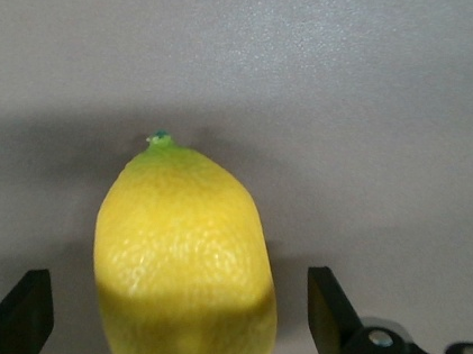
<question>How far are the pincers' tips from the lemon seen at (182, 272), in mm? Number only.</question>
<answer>39</answer>
